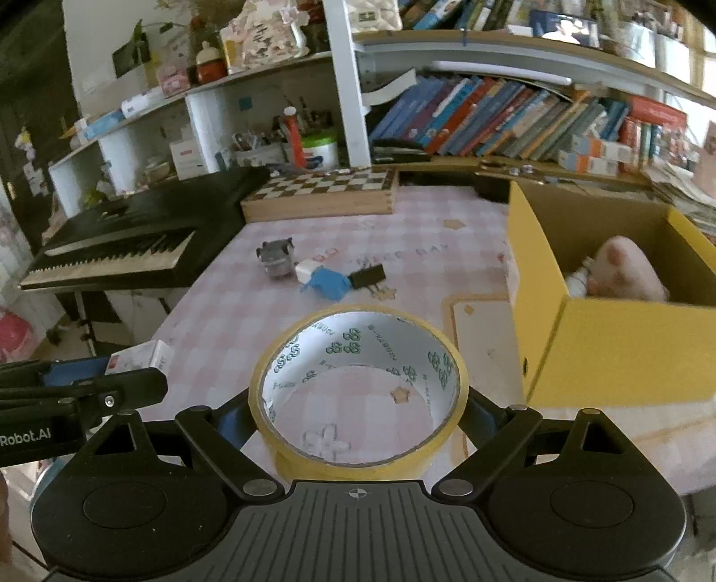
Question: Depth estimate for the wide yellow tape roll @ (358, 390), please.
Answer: about 29.0 cm

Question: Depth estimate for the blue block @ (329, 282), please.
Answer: about 38.7 cm

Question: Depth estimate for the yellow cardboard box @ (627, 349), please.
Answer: about 18.2 cm

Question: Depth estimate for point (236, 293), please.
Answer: about 43.4 cm

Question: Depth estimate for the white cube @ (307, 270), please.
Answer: about 40.5 cm

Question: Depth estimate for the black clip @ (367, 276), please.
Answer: about 40.1 cm

